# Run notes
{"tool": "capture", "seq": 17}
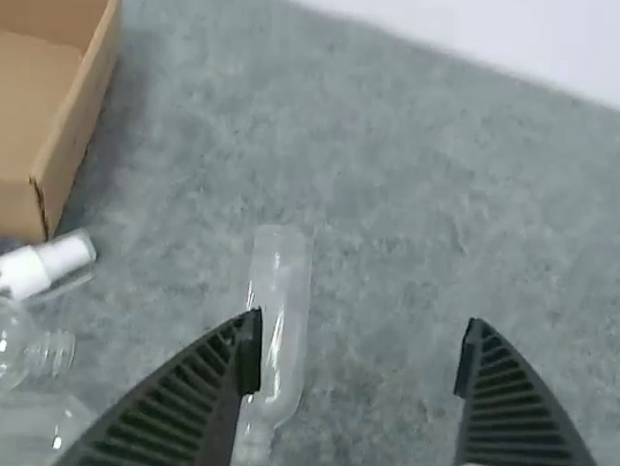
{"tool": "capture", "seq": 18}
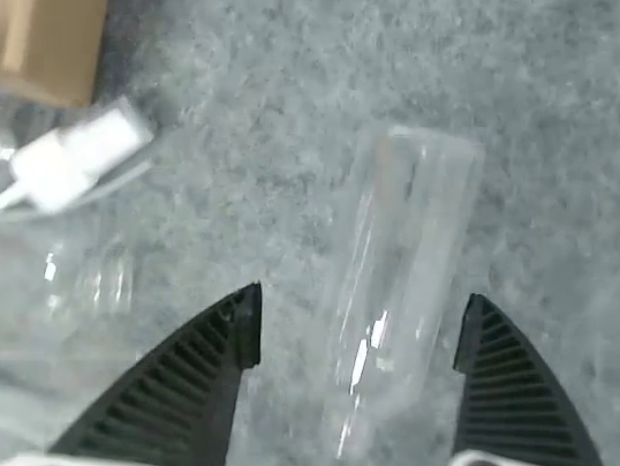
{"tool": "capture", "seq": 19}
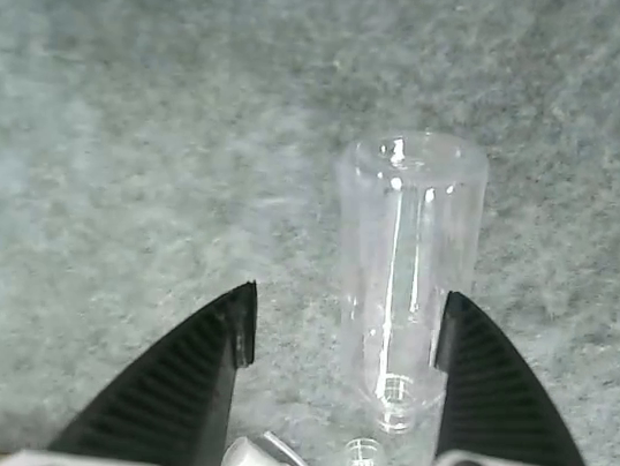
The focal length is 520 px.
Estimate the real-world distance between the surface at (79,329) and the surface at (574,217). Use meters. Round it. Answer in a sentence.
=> My estimate is 0.20m.
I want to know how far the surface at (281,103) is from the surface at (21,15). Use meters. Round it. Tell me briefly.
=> 0.10m
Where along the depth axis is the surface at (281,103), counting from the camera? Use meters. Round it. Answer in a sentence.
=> It's 0.18m away.
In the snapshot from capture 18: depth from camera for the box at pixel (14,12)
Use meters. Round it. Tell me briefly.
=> Roughly 0.13m from the viewpoint.
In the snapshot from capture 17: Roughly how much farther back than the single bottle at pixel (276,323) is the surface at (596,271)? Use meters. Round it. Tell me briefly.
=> Looks like 0.10m.
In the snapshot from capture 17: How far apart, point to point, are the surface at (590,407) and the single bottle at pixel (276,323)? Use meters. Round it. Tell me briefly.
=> Around 0.20m.
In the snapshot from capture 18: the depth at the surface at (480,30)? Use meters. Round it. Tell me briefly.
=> About 0.20m from the camera.
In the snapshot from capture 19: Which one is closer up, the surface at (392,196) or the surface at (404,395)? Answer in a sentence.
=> It looks like the surface at (392,196) is nearer.
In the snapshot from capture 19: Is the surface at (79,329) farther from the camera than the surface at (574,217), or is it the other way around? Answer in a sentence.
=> It would be the surface at (79,329).
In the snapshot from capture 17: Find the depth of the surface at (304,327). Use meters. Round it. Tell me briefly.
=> Approximately 0.29m.
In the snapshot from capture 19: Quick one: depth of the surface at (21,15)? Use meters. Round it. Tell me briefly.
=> 0.18m or so.
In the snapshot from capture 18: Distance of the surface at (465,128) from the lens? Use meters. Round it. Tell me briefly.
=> Maybe 0.20m.
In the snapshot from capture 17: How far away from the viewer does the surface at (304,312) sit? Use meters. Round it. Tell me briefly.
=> Estimated at 0.29m.
